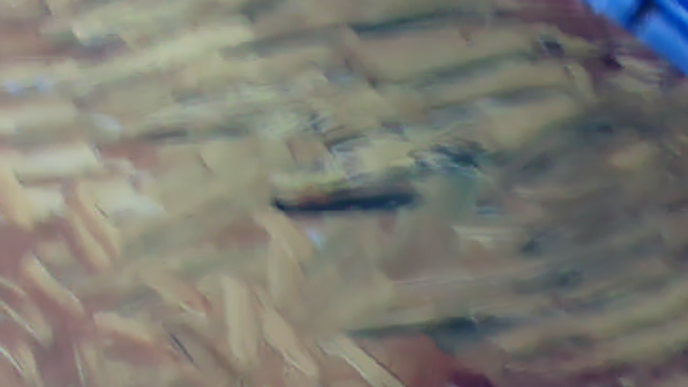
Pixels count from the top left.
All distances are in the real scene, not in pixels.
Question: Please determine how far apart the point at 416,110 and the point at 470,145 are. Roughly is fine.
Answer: Around 3 centimeters

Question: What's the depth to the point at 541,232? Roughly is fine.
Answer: Around 36 centimeters

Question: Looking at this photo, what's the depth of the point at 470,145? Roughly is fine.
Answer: Around 36 centimeters

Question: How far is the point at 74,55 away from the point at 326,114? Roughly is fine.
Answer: Around 11 centimeters

